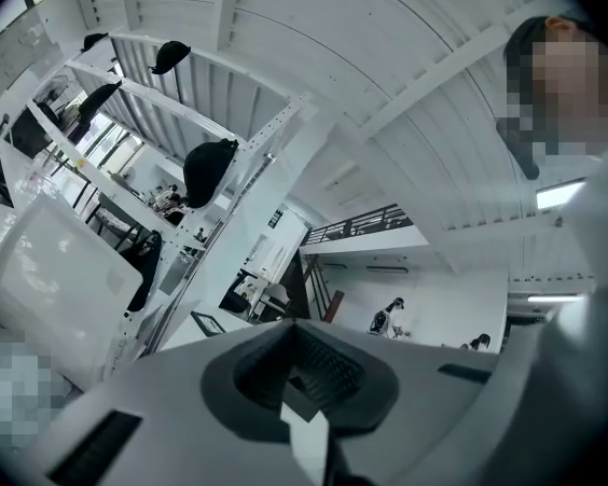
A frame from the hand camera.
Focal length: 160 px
The offset in depth of the spot at pixel (391, 267) relative to the spot at pixel (190, 281) is 2.88 meters.
The estimated distance from the spot at pixel (328, 302) to the spot at pixel (372, 219) is 2.51 meters.
The spot at pixel (328, 302) appears at a camera distance of 3.99 meters.
Comparing the spot at pixel (247, 247) with the spot at pixel (415, 192), the nearer to the camera is the spot at pixel (247, 247).
The direct distance between the spot at pixel (307, 313) and the spot at pixel (247, 247) works out to 3.61 meters.
Along the camera's viewing axis, the spot at pixel (372, 219) is 4.30 meters out.
The camera is separated from the spot at pixel (307, 313) by 4.03 meters.
